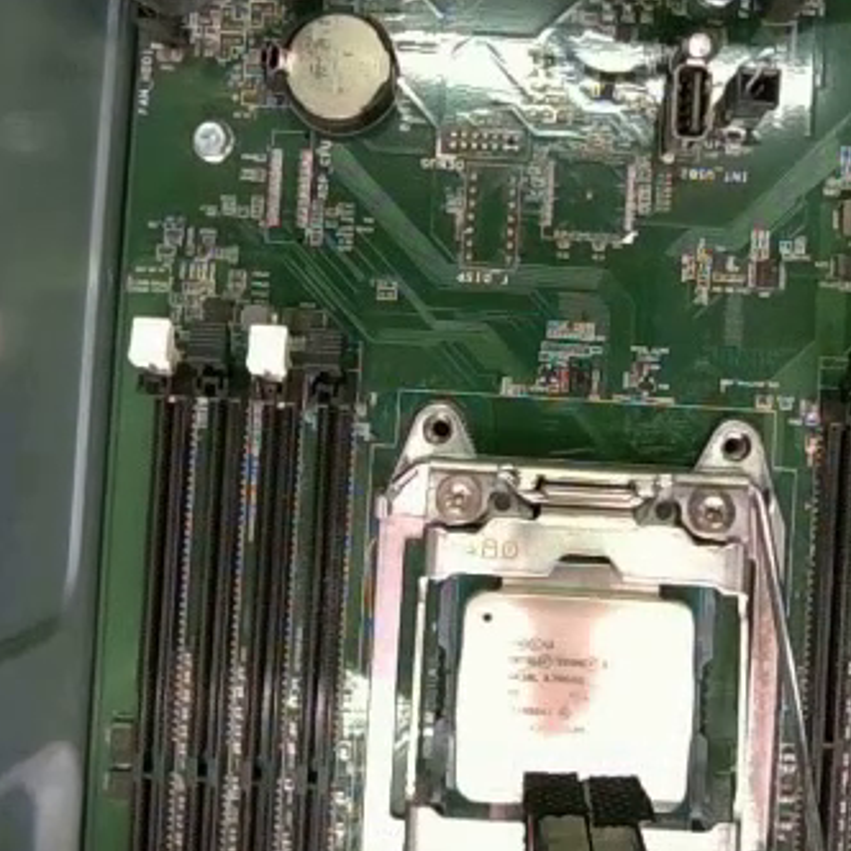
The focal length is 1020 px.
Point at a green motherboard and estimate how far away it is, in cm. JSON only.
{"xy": [534, 247], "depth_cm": 19.3}
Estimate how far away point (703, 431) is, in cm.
19.1
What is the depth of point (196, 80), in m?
0.194
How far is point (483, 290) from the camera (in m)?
0.192
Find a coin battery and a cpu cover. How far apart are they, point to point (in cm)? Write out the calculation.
Coin battery: pixel (334, 70), depth ≈ 18.8 cm
Cpu cover: pixel (419, 683), depth ≈ 18.9 cm
Offset in the image plane ≈ 11.5 cm
Depth offset = 18.9 - 18.8 = 0.1 cm
Total distance = sqrt(offset in the image plane^2 + depth offset^2) = sqrt(11.5^2 + 0.1^2) = 11.5 cm
